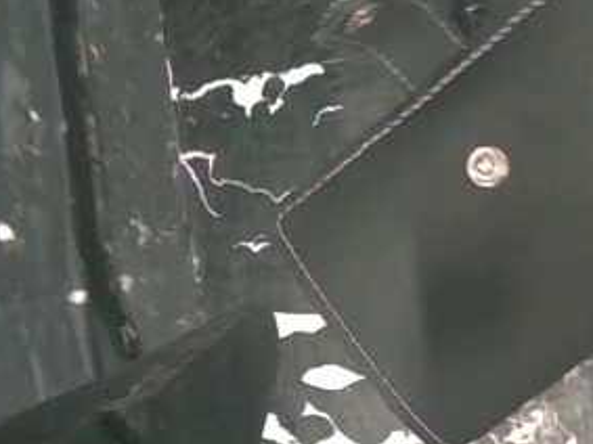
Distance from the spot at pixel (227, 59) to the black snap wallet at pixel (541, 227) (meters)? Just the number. 0.105
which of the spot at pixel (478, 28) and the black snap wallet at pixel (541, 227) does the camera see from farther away spot at pixel (478, 28)
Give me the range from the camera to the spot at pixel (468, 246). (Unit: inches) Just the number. 7.8
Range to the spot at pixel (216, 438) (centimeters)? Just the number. 12.7
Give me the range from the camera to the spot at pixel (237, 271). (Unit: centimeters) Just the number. 25.6
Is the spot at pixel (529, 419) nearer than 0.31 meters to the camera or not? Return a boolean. true
